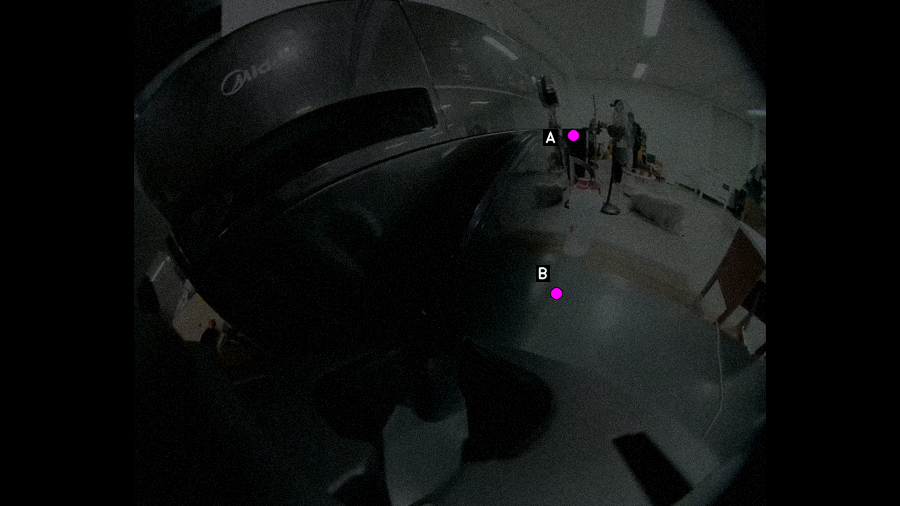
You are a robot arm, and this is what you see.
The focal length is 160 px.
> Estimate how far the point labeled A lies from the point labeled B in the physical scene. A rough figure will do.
~111 in
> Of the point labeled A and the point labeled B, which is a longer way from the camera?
the point labeled A
